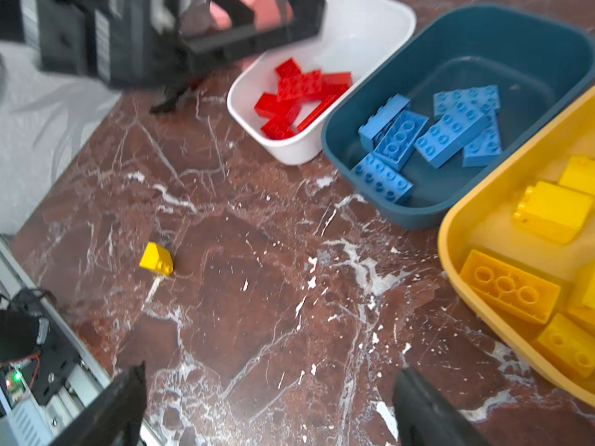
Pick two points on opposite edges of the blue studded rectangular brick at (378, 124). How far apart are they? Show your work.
Physical size: about 7.0 cm
Opposite edges: (363, 144), (400, 95)
Size in pixels = sqrt((400 - 363)^2 + (144 - 95)^2) = 61 px
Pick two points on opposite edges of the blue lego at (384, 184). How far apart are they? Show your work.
Physical size: about 6.4 cm
Opposite edges: (357, 164), (405, 199)
Size in pixels = sqrt((405 - 357)^2 + (199 - 164)^2) = 59 px
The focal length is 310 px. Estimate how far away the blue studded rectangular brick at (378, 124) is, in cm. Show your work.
Distance from the camera = focal length * physical size / size in pixels = 310 * 7.0 / 61 = 35.6 cm
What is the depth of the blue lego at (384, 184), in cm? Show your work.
Distance from the camera = focal length * physical size / size in pixels = 310 * 6.4 / 59 = 33.6 cm
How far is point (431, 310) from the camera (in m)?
0.297
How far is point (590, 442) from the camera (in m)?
0.224
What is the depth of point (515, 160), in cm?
26.4
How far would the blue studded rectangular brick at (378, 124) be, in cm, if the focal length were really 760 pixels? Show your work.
Distance from the camera = focal length * physical size / size in pixels = 760 * 7.0 / 61 = 87.2 cm
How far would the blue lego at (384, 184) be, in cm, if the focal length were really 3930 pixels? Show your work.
Distance from the camera = focal length * physical size / size in pixels = 3930 * 6.4 / 59 = 426.3 cm
